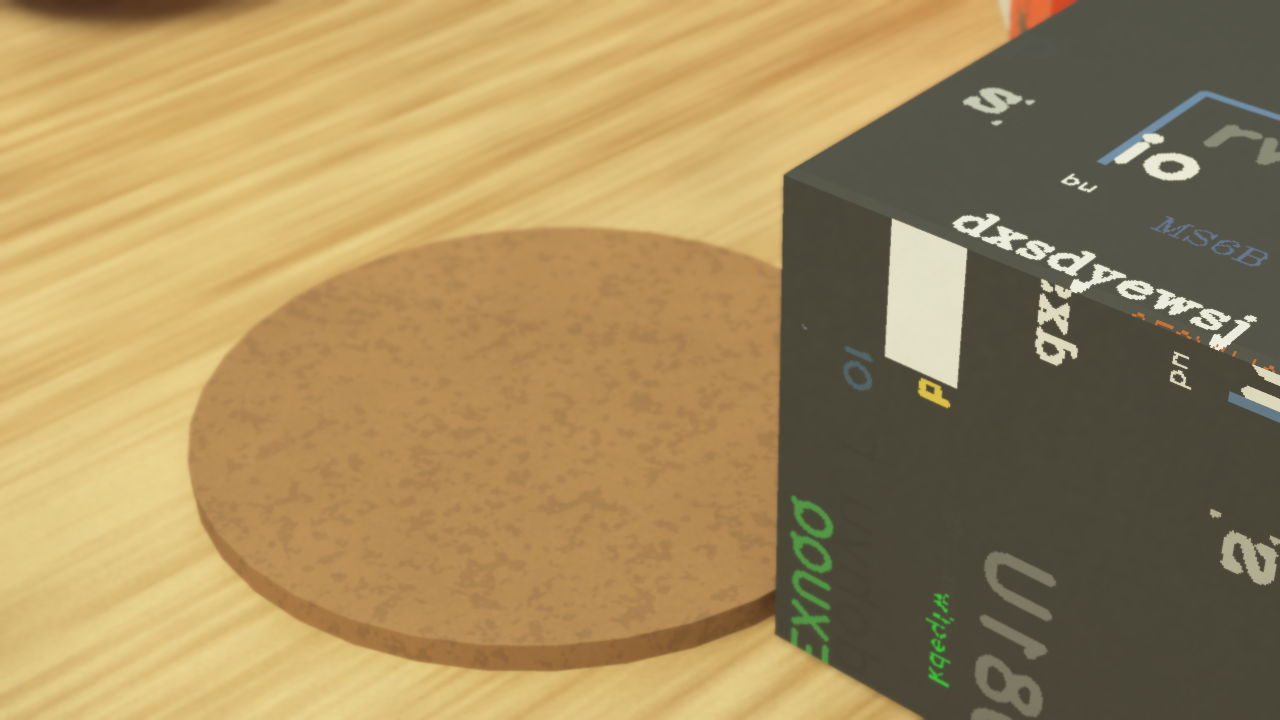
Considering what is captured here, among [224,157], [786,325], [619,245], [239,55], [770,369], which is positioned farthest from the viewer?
[239,55]

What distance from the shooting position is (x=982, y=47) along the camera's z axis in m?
0.390

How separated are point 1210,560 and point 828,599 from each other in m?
0.054

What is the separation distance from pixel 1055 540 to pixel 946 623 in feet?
0.071

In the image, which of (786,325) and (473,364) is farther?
(473,364)

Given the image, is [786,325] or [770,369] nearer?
[786,325]

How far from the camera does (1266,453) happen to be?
0.196m

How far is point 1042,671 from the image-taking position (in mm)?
228

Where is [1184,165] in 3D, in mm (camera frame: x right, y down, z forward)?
(56, -20, 221)

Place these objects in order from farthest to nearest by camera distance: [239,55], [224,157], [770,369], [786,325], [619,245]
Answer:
1. [239,55]
2. [224,157]
3. [619,245]
4. [770,369]
5. [786,325]

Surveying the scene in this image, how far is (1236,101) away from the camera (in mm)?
232

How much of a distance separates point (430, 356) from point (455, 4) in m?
0.126

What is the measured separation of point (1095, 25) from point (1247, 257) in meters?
0.052

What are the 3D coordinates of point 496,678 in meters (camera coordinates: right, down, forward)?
(-0.017, 0.037, 0.254)

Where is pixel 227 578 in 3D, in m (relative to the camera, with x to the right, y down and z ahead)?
(-0.051, 0.027, 0.270)

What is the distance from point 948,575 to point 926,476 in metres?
0.012

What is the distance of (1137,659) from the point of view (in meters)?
0.218

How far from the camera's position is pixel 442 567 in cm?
26.4

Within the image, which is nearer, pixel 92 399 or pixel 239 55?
pixel 92 399

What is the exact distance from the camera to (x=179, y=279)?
12.96 inches

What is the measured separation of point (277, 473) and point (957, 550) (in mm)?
96

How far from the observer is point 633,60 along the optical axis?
1.273ft

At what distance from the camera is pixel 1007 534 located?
0.223 meters
